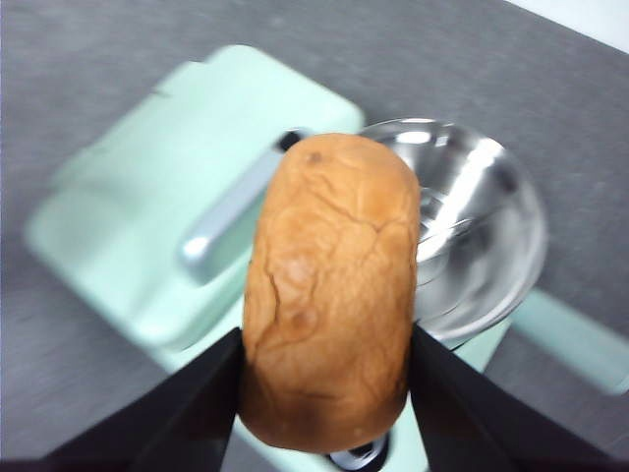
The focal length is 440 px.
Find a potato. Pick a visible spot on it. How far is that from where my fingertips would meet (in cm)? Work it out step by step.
Where the fingertips would meet: at (326, 341), depth ≈ 12.3 cm
Potato: at (329, 289), depth ≈ 10.3 cm
Ahead = object depth - fingertip depth = 10.3 - 12.3 = -2.0 cm
Right of the fingertips ≈ 0.1 cm
Down from the fingertips ≈ -1.7 cm
Straight-line distance = √(ahead² + right² + down²) = √((-2.0)² + 0.1² + (-1.7)²) = 2.6 cm
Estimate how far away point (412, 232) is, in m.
0.117
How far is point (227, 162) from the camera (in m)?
0.363
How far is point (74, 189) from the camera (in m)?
0.356
